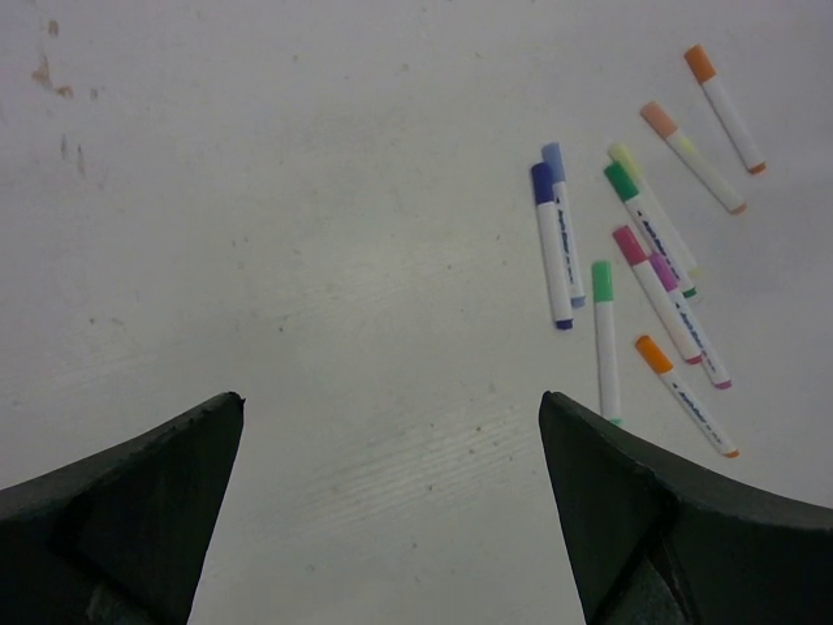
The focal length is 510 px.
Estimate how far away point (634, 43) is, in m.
0.42
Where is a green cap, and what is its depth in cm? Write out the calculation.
Location: (626, 189)
Opposite edges: (610, 164), (631, 199)
Size in pixels = sqrt((631 - 610)**2 + (199 - 164)**2) = 41 px
Physical size ~ 3.1 cm
Distance from the camera = focal length * physical size / size in pixels = 510 * 3.1 / 41 = 38.6 cm
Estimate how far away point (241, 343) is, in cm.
30.2
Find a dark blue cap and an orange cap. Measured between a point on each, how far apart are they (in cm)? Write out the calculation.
Dark blue cap: pixel (542, 175), depth ~ 37.0 cm
Orange cap: pixel (648, 350), depth ~ 38.6 cm
Difference across the image ~ 15.5 cm
Depth difference = 38.6 - 37.0 = 1.6 cm
Total distance = sqrt(difference across the image**2 + depth difference**2) = sqrt(15.5**2 + 1.6**2) = 15.6 cm
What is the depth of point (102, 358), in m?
0.28
